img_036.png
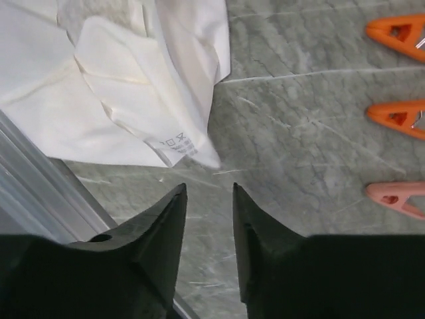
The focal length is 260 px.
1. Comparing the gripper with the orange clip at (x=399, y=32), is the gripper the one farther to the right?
no
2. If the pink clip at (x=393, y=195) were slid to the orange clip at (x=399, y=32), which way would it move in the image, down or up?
up
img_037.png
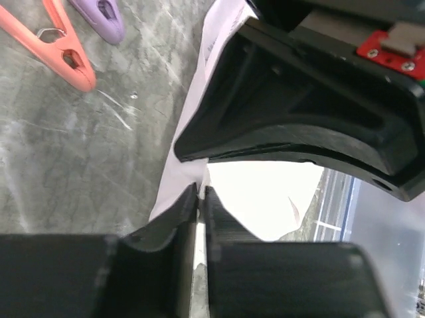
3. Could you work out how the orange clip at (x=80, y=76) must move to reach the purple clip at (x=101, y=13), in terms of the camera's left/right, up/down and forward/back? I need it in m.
right: 0.010 m, up: 0.038 m and forward: 0.004 m
